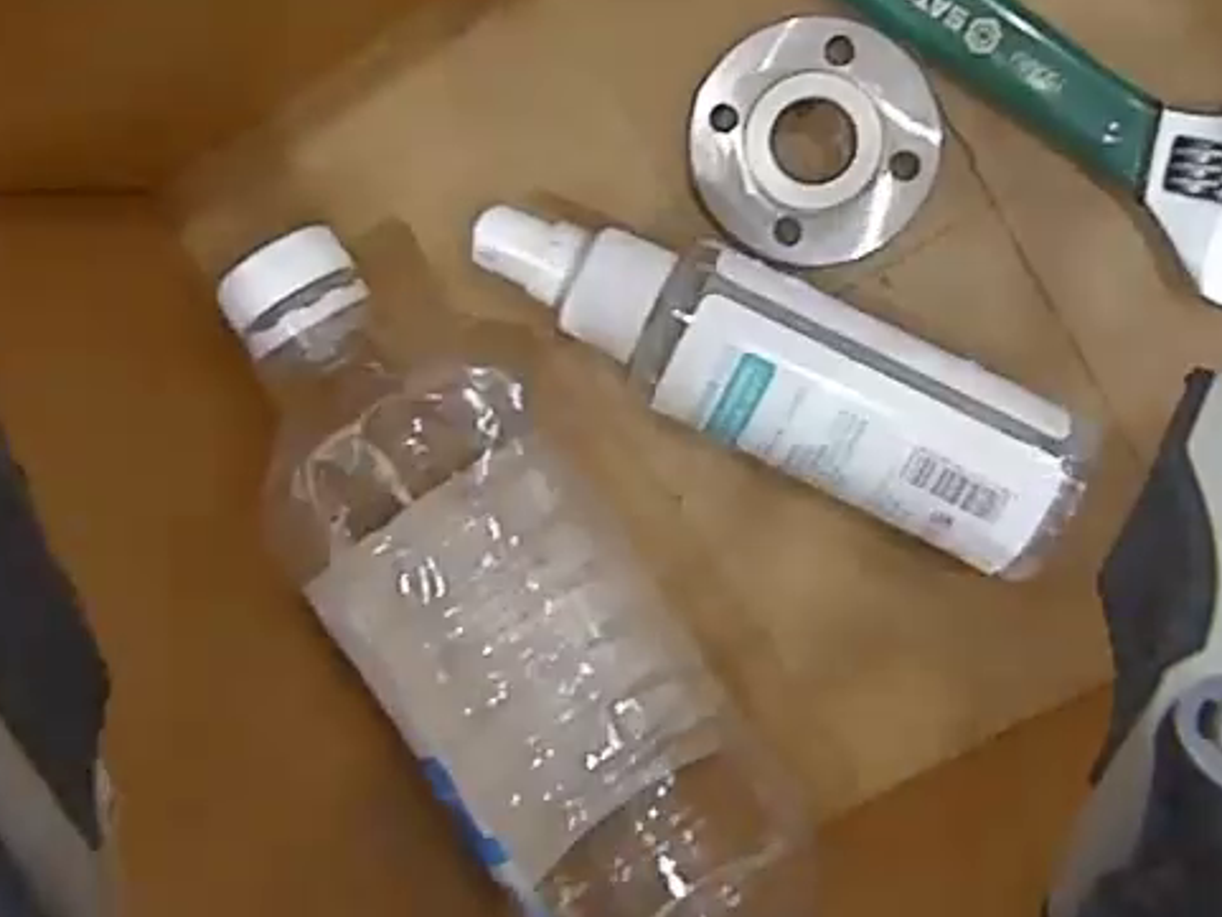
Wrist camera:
Input: Please work out how wide the printed label @ column 849, row 402 is.
Options: 3.5 cm | 1.7 cm
Output: 3.5 cm
Input: How far off is the white cap @ column 288, row 283 from the printed label @ column 849, row 402?
Options: 12.3 cm | 8.3 cm
Output: 12.3 cm
Input: Check the length of the printed label @ column 849, row 402.
Options: 14.4 cm | 8.3 cm
Output: 8.3 cm
